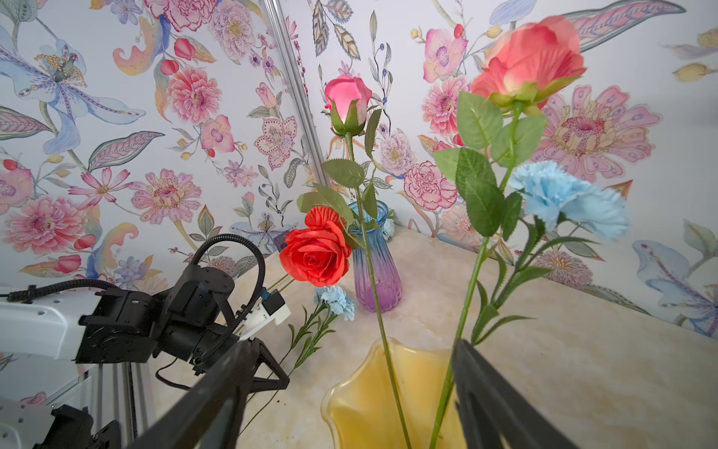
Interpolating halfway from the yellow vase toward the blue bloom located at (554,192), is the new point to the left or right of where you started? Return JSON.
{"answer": "right"}
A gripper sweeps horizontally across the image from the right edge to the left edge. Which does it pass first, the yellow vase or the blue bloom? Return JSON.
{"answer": "the blue bloom"}
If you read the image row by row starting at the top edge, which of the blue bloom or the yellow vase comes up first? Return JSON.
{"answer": "the blue bloom"}
